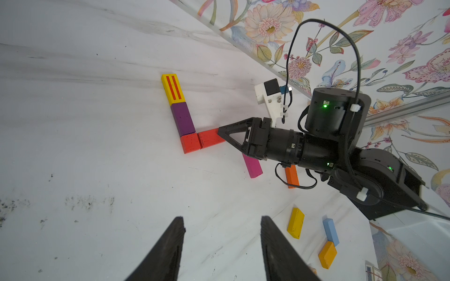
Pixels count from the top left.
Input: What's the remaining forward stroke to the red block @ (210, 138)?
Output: about 21.7 cm
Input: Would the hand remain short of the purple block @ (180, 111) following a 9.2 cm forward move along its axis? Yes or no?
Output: yes
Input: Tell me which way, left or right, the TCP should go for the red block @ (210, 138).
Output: left
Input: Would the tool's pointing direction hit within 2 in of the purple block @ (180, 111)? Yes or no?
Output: no
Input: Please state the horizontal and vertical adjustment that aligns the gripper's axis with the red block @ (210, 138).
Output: left 2.6 cm, down 5.7 cm
